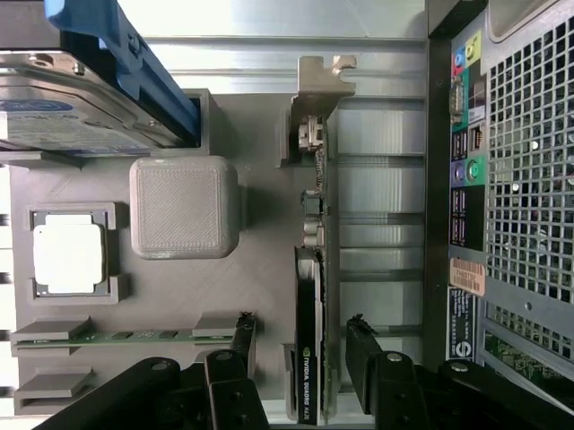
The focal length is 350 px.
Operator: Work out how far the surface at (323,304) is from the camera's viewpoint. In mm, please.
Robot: 165 mm.
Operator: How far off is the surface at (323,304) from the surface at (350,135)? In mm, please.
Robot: 128 mm.
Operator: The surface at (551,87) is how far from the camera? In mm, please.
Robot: 147 mm.
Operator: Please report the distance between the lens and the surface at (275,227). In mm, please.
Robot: 239 mm.
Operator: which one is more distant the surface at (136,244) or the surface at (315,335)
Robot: The surface at (315,335).
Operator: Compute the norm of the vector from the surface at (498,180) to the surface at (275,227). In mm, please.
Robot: 133 mm.
